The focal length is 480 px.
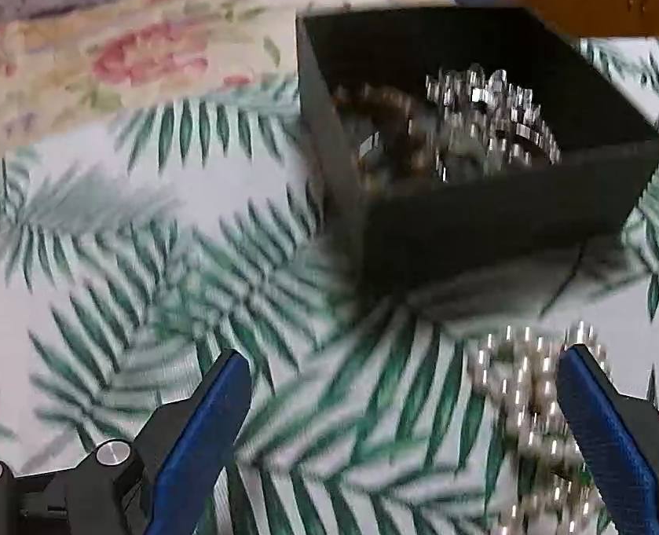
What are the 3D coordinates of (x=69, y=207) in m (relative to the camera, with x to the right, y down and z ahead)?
(-0.134, -0.027, 0.220)

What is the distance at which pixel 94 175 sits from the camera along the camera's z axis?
0.232m

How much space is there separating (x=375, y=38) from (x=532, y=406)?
0.186 meters

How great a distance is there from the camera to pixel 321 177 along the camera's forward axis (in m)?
0.224

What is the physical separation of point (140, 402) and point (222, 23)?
3.270 ft

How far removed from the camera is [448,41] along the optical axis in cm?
23.2

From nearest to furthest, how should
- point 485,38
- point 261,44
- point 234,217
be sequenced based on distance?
point 234,217, point 485,38, point 261,44

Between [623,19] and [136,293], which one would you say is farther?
[623,19]

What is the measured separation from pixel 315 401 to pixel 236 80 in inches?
29.77

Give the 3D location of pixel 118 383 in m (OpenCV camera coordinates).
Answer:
(-0.079, 0.044, 0.165)

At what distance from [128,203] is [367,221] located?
13.3 cm

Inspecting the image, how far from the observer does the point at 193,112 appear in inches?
10.19

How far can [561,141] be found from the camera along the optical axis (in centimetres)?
22.1

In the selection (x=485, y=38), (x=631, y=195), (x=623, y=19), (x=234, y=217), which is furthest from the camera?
(x=623, y=19)

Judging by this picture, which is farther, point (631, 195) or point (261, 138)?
point (261, 138)

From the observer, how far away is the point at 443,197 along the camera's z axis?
0.145m

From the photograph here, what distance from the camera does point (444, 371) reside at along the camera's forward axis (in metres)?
0.165

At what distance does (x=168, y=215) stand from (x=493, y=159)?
0.489 feet

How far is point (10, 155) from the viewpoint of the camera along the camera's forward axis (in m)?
0.247

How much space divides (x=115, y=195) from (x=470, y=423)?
0.623 ft

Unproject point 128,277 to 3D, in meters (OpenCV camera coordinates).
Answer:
(-0.086, 0.006, 0.193)

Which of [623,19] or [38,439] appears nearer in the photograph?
[38,439]

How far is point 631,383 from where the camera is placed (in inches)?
6.07
